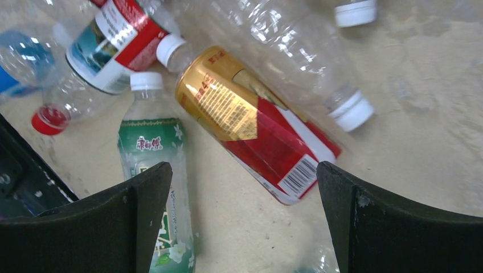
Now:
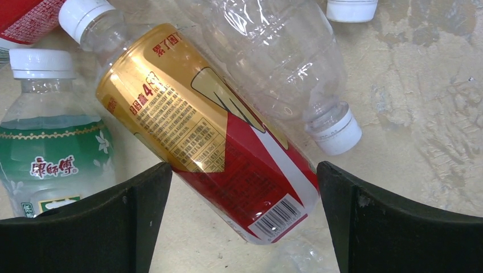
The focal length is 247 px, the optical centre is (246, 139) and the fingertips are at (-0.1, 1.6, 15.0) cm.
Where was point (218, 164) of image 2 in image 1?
[252, 132]
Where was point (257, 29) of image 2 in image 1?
[273, 37]
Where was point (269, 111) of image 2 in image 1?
[293, 99]
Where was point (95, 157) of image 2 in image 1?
[173, 140]
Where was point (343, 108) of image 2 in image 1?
[351, 90]
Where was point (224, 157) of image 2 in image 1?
[256, 127]
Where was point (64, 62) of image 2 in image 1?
[157, 79]
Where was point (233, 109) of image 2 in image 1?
[262, 94]
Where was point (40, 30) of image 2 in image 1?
[147, 62]
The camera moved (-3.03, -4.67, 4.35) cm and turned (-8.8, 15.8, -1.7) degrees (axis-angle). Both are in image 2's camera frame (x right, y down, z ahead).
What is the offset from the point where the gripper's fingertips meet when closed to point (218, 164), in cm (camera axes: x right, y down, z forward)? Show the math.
Match in image 1: (252, 132)
Lens distortion: small
With the camera's turn undone = (252, 132) rotated by (8.8, -15.8, 1.7) degrees = (183, 92)
Parallax in y = 92 - 164 = -72 px
Pixels from centre = 92 - 139 = -47 px
Depth = (focal length · move down - pixels from centre · move ahead) / parallax = (247 · (-4.67) - (-47) · 4.35) / (-72) = (-1153.49 - (-204.45)) / (-72) = -949.04 / (-72) = 13.2 cm
Right of the camera = (x - centre x) · depth / focal length = (218 - 246) · 13.2 / 247 = -1.5 cm
Down from the camera = (y - centre y) · depth / focal length = (164 - 139) · 13.2 / 247 = 1.3 cm
Offset = (right, down, depth) - fingertips = (-1.5, 1.3, 13.2) - (-0.1, 1.6, 15.0) = (-1.4, -0.3, -1.8) cm
Between the fingers? maybe
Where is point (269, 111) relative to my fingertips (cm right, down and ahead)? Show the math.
Match in image 1: (293, 99)
Lens distortion: small
With the camera's turn undone = (293, 99) rotated by (8.8, -15.8, 1.7) degrees = (226, 60)
Parallax in y = 60 - 111 = -51 px
Pixels from centre = 60 - 139 = -79 px
Depth = (focal length · move down - pixels from centre · move ahead) / parallax = (247 · (-4.67) - (-79) · 4.35) / (-51) = (-1153.49 - (-343.65)) / (-51) = -809.84 / (-51) = 15.9 cm
Right of the camera = (x - centre x) · depth / focal length = (269 - 246) · 15.9 / 247 = 1.5 cm
Down from the camera = (y - centre y) · depth / focal length = (111 - 139) · 15.9 / 247 = -1.8 cm
Offset = (right, down, depth) - fingertips = (1.5, -1.8, 15.9) - (-0.1, 1.6, 15.0) = (1.6, -3.4, 0.9) cm
Between the fingers? no
